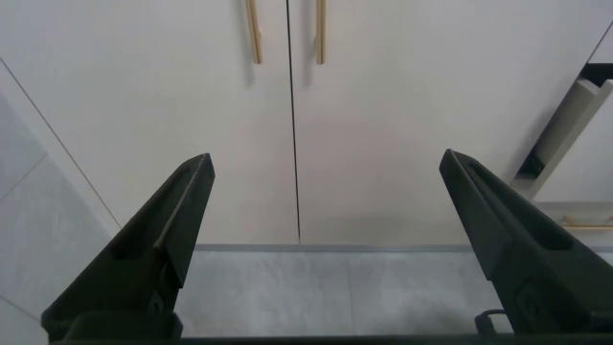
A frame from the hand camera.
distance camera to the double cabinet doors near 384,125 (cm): 45
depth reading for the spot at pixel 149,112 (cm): 44
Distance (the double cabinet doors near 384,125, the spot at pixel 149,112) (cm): 34
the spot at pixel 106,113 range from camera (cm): 44
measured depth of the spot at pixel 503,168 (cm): 51
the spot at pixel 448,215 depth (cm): 60
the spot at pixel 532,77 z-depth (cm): 40
